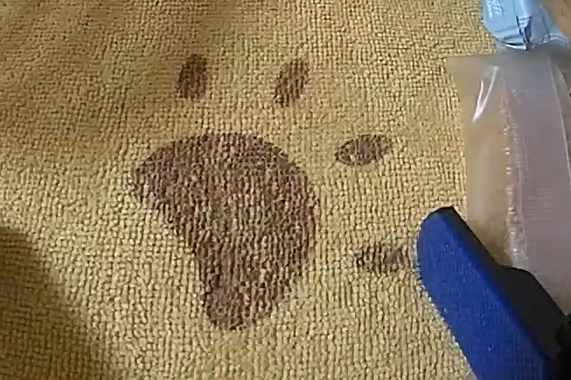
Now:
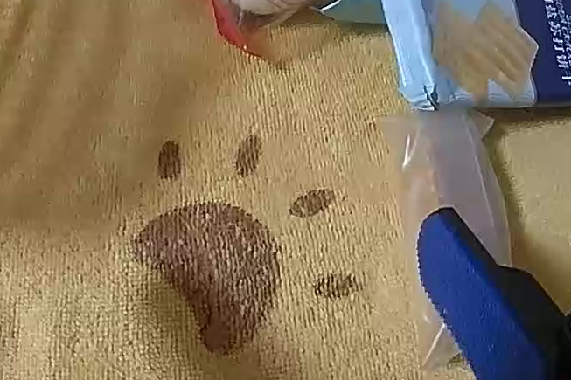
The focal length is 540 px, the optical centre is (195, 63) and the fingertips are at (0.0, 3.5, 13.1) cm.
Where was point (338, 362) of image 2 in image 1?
[376, 356]
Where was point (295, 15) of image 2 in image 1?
out of view
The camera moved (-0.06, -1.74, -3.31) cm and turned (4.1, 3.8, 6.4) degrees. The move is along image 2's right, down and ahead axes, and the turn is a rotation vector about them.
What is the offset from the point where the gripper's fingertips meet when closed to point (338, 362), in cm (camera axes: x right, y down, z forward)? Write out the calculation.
In image 1: (376, 356)
Lens distortion: too large to triangulate
Estimated depth ≈ 12.7 cm
Right of the camera ≈ 3.9 cm
Down from the camera ≈ 8.1 cm
Offset = (right, down, depth) - fingertips = (3.9, 8.1, 12.7) - (0.0, 3.5, 13.1) = (3.9, 4.6, -0.4) cm
Between the fingers? no
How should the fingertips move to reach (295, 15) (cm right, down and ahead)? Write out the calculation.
In image 1: out of view, so can't triangulate
Estimated depth ≈ 21.4 cm
Right of the camera = (x - centre x) · depth / focal length = (295 - 195) · 21.4 / 540 = 4.0 cm
Down from the camera = (y - centre y) · depth / focal length = (15 - 63) · 21.4 / 540 = -1.9 cm
Offset = (right, down, depth) - fingertips = (4.0, -1.9, 21.4) - (0.0, 3.5, 13.1) = (4.0, -5.4, 8.3) cm
Between the fingers? no
